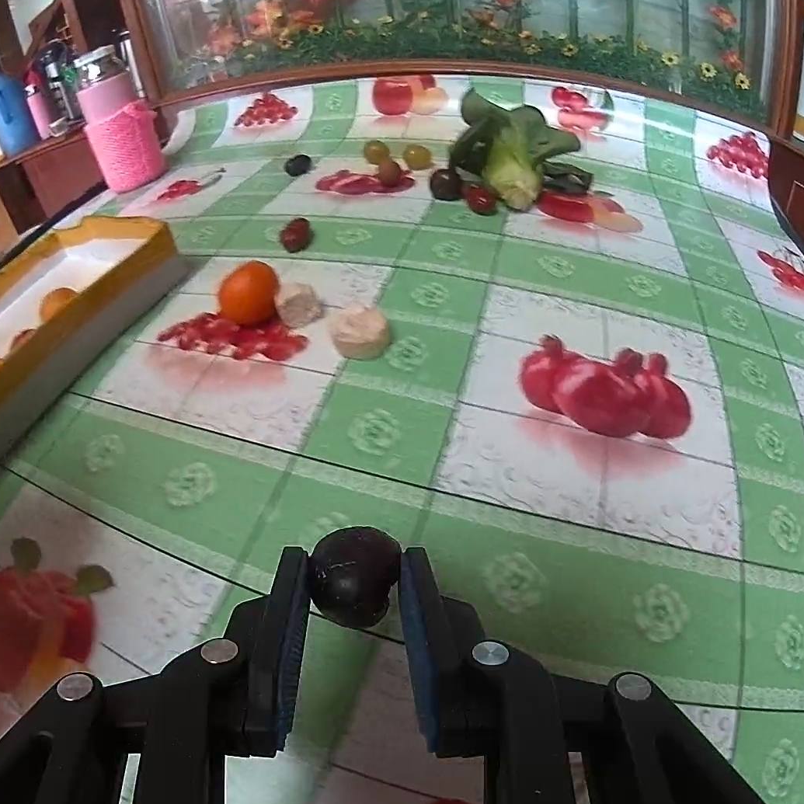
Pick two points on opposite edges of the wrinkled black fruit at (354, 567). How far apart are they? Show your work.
Real size ≈ 2.6 cm
Opposite edges: (350, 627), (357, 526)
Apparent size = √((357 - 350)² + (627 - 526)²) = 101 px
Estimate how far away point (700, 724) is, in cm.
10.5
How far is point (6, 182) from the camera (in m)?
1.483
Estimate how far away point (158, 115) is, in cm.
116.4
